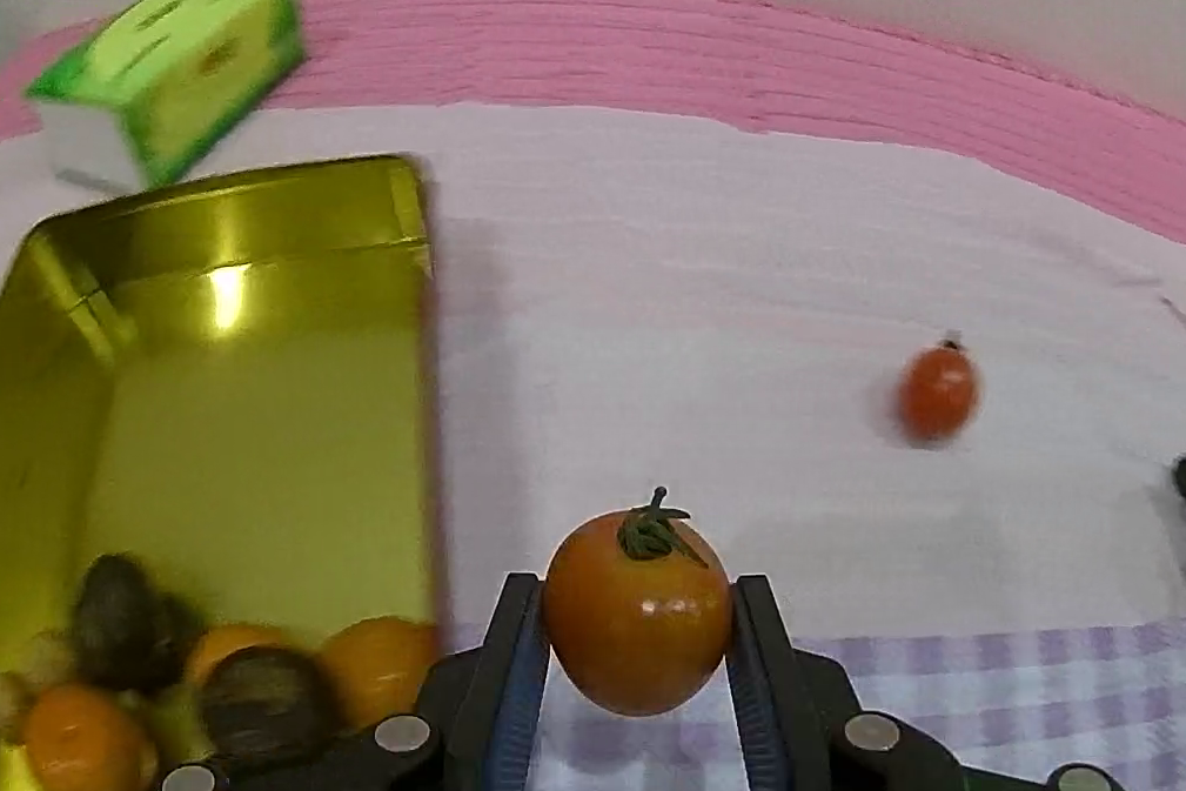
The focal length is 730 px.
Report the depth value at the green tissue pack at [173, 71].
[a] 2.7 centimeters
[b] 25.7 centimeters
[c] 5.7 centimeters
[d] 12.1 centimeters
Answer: b
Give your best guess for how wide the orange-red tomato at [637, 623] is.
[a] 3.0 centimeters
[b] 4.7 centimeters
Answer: a
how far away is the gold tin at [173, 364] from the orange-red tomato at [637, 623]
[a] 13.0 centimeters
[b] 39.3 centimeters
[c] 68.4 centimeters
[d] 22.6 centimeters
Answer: d
